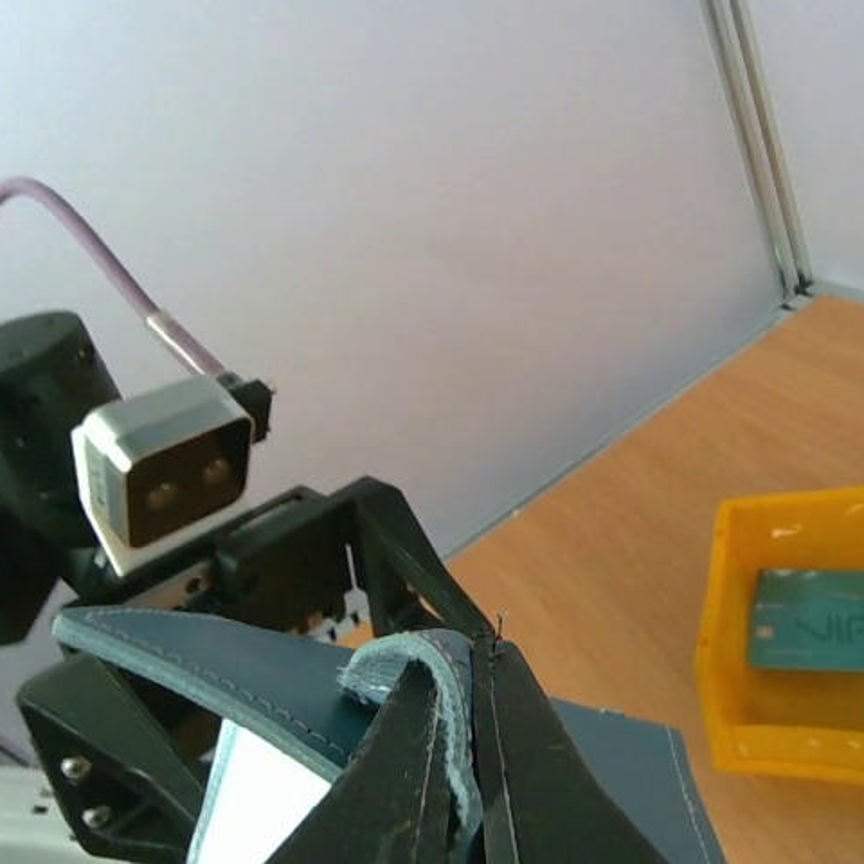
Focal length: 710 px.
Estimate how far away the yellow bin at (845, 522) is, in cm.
44.7
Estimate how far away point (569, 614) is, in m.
0.607
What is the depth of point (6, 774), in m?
0.412
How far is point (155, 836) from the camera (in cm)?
19.8
